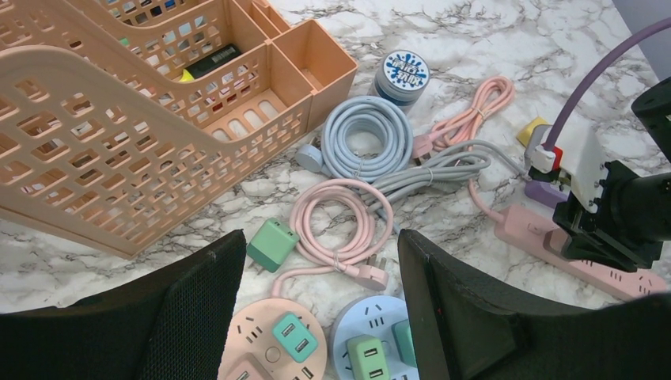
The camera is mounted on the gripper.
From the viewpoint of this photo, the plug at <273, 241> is 36.1 cm away.
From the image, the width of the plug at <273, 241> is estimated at 4.0 cm.
